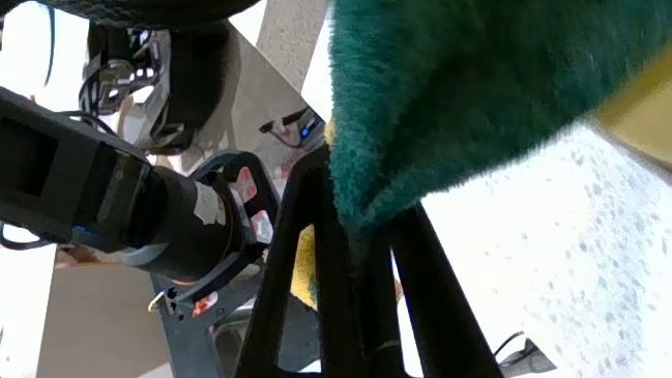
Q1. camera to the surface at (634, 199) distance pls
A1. 276 mm.

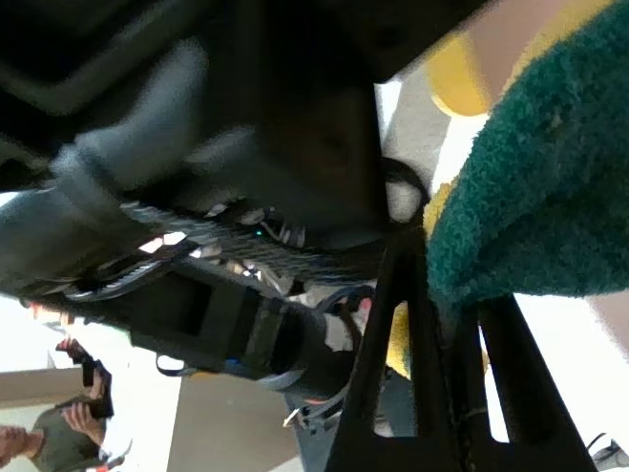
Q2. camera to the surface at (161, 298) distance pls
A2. 454 mm.

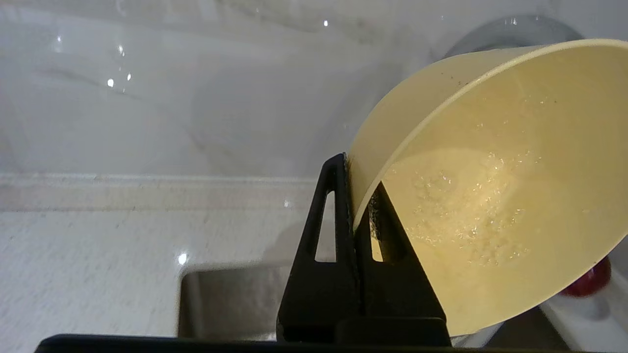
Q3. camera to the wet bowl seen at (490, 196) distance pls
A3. 157 mm.

